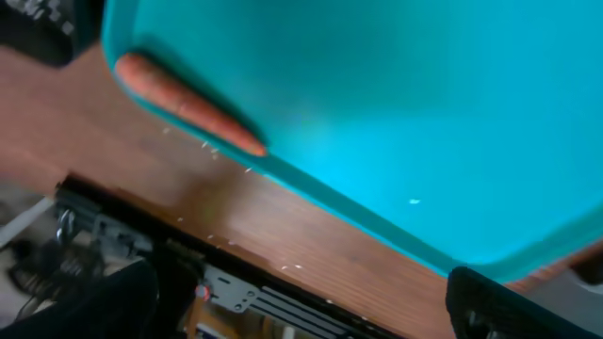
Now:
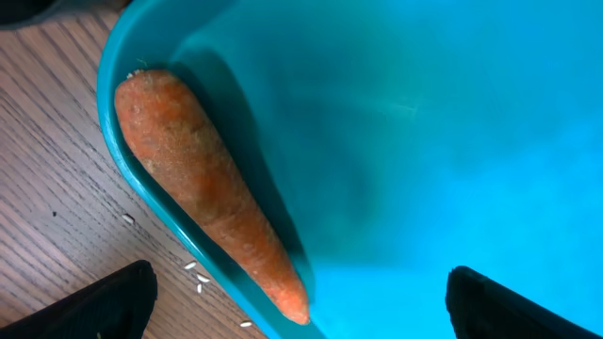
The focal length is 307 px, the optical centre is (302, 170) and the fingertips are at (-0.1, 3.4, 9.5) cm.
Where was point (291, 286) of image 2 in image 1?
[238, 133]
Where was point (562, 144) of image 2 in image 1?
out of view
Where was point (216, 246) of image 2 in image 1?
[195, 123]
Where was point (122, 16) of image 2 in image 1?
[103, 34]
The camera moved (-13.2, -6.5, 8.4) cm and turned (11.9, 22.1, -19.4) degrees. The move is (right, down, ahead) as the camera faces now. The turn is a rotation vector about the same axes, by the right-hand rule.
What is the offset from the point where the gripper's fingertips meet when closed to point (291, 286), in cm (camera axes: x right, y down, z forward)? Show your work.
Same point in image 1: (238, 133)
Lens distortion: small
With the camera's turn undone = (238, 133) rotated by (-11.9, -22.1, 19.4) degrees = (108, 151)
Disparity in x = 108 - 291 = -183 px
Pixels from centre = 108 - 302 = -194 px
Depth = (focal length × move right - pixels from centre × move ahead) / disparity = (307 × (-13.2) - (-194) × 8.4) / (-183) = (-4052.4 - (-1629.6)) / (-183) = -2422.8 / (-183) = 13.2 cm
Right of the camera = (x - centre x) × depth / focal length = (291 - 302) × 13.2 / 307 = -0.5 cm
Down from the camera = (y - centre y) × depth / focal length = (286 - 170) × 13.2 / 307 = 5.0 cm
Offset = (right, down, depth) - fingertips = (-0.5, 5.0, 13.2) - (-0.1, 3.4, 9.5) = (-0.4, 1.6, 3.7) cm
Between the fingers? no
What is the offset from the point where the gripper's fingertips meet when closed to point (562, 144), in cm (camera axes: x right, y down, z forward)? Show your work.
Same point in image 1: out of view, so can't triangulate
Depth ≈ 13.0 cm
Right of the camera ≈ 11.2 cm
Down from the camera ≈ -1.1 cm
Offset = (right, down, depth) - fingertips = (11.2, -1.1, 13.0) - (-0.1, 3.4, 9.5) = (11.3, -4.5, 3.5) cm
Between the fingers? no
